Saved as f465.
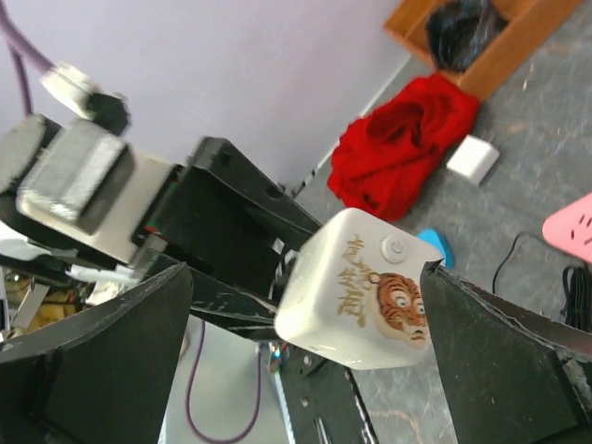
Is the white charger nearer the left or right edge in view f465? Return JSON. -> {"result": "right"}
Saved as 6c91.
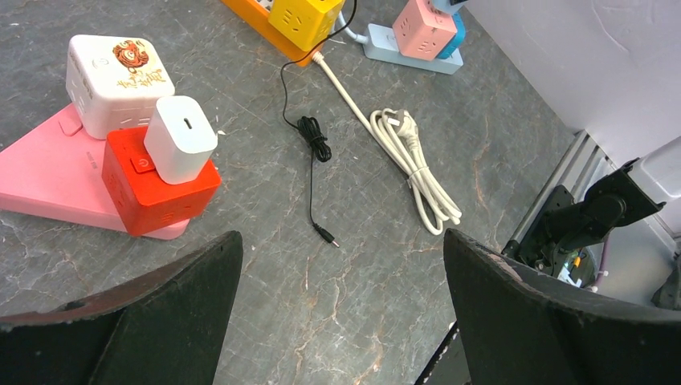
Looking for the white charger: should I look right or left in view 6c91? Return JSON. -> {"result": "left"}
